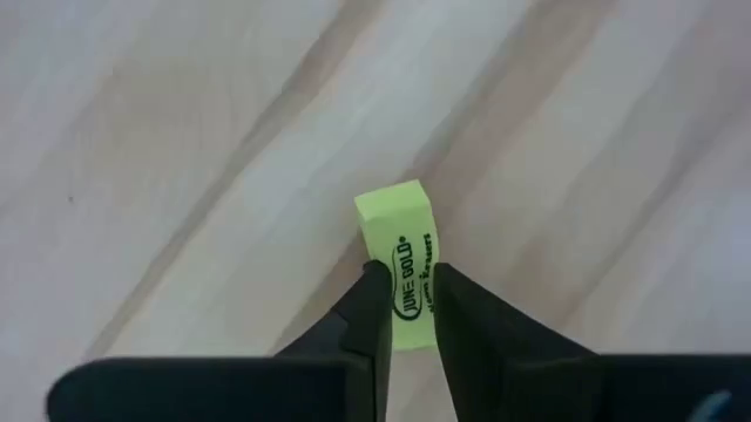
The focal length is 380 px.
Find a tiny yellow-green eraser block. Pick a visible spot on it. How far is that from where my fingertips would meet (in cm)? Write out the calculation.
Where the fingertips would meet: at (413, 280), depth ≈ 11.0 cm
Tiny yellow-green eraser block: at (399, 264), depth ≈ 10.3 cm
Forward = object depth − fingertip depth = 10.3 − 11.0 = -0.7 cm
Right of the fingertips ≈ -0.4 cm
Down from the fingertips ≈ -0.6 cm
Total distance = √(forward² + right² + down²) = √((-0.7)² + (-0.4)² + (-0.6)²) = 1.0 cm
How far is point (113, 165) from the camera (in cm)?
11.4
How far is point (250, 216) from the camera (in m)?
0.12
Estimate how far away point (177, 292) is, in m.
0.12
